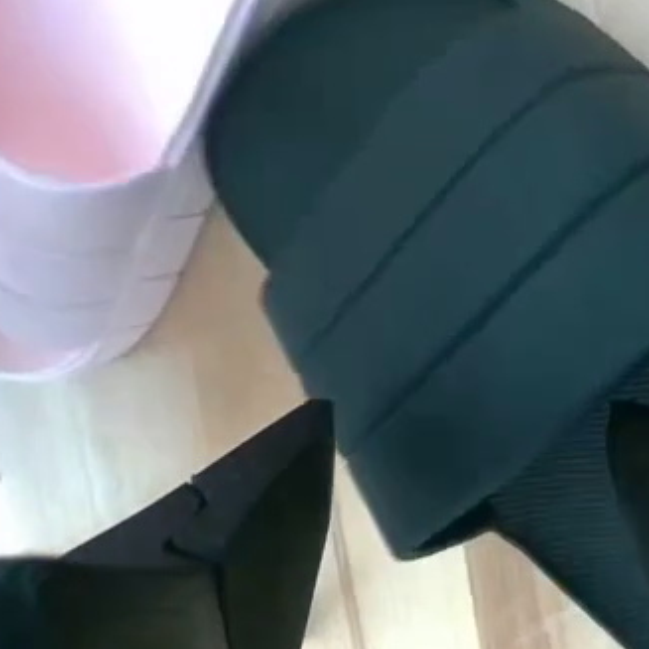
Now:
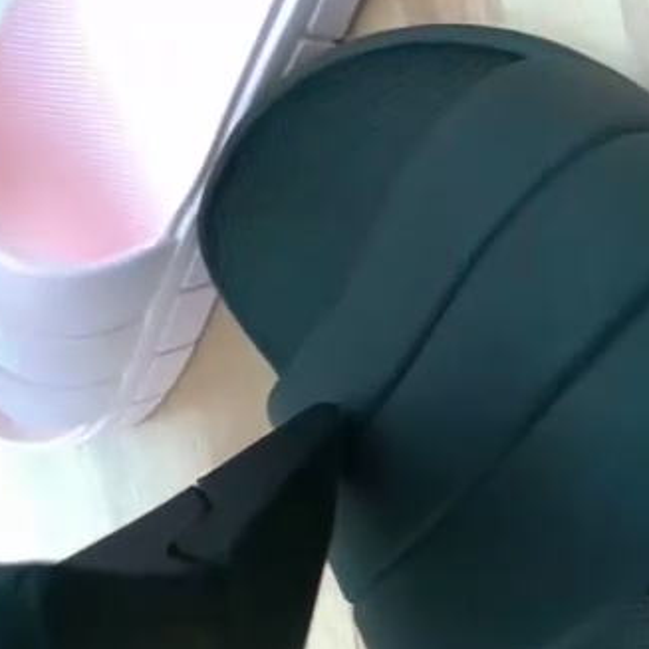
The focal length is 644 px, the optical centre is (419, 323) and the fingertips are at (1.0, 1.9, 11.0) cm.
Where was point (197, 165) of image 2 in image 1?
[189, 97]
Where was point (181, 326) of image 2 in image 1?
[169, 254]
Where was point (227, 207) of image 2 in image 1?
[230, 124]
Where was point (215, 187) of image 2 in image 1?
[216, 109]
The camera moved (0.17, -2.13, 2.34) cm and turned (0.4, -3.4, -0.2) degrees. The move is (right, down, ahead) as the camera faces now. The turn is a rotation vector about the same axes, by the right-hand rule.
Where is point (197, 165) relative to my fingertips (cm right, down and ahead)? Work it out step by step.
In image 1: (189, 97)
Lens distortion: small
Corrected for the turn = (189, 97) rotated by (-0.4, 3.4, 0.2) degrees = (232, 106)
Disparity in y = 106 − 165 = -59 px
Pixels from centre = 106 − 323 = -217 px
Depth = (focal length × move down − pixels from centre × move ahead) ÷ disparity = (644 × (-2.13) − (-217) × 2.34) ÷ (-59) = (-1371.72 − (-507.78)) ÷ (-59) = -863.94 ÷ (-59) = 14.6 cm
Right of the camera = (x − centre x) × depth ÷ focal length = (197 − 419) × 14.6 ÷ 644 = -5.0 cm
Down from the camera = (y − centre y) × depth ÷ focal length = (165 − 323) × 14.6 ÷ 644 = -3.6 cm
Offset = (right, down, depth) − fingertips = (-5.0, -3.6, 14.6) − (1.0, 1.9, 11.0) = (-6.0, -5.5, 3.6) cm
Between the fingers? no
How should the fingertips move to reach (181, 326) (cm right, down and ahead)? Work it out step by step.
In image 1: (169, 254)
Lens distortion: small
Corrected for the turn = (169, 254) rotated by (-0.4, 3.4, 0.2) degrees = (212, 259)
Disparity in y = 259 − 326 = -67 px
Pixels from centre = 259 − 323 = -64 px
Depth = (focal length × move down − pixels from centre × move ahead) ÷ disparity = (644 × (-2.13) − (-64) × 2.34) ÷ (-67) = (-1371.72 − (-149.76)) ÷ (-67) = -1221.96 ÷ (-67) = 18.2 cm
Right of the camera = (x − centre x) × depth ÷ focal length = (181 − 419) × 18.2 ÷ 644 = -6.7 cm
Down from the camera = (y − centre y) × depth ÷ focal length = (326 − 323) × 18.2 ÷ 644 = 0.1 cm
Offset = (right, down, depth) − fingertips = (-6.7, 0.1, 18.2) − (1.0, 1.9, 11.0) = (-7.7, -1.8, 7.2) cm
Between the fingers? no
